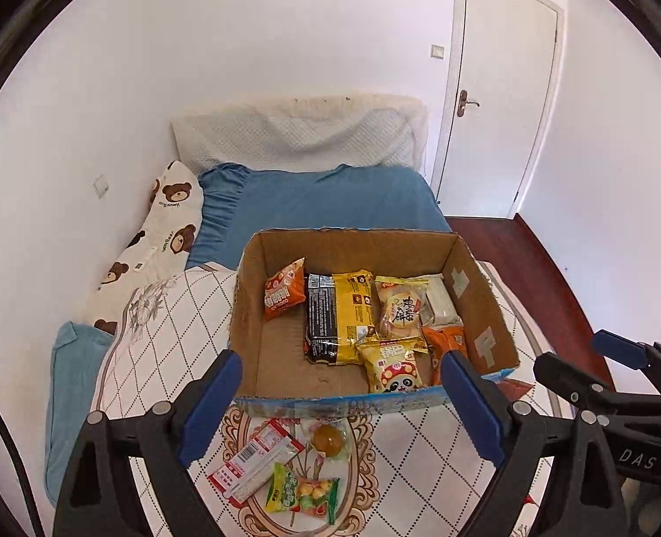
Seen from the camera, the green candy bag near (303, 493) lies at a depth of 247 millimeters.
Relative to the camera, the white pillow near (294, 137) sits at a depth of 1368 millimeters.
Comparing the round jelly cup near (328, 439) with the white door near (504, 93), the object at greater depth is the white door.
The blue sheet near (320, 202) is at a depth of 1246 millimeters.
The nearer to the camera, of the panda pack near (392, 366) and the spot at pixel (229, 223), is the panda pack near (392, 366).
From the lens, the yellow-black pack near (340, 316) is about 369 millimeters away.
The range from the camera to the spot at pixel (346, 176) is 1405 millimeters.
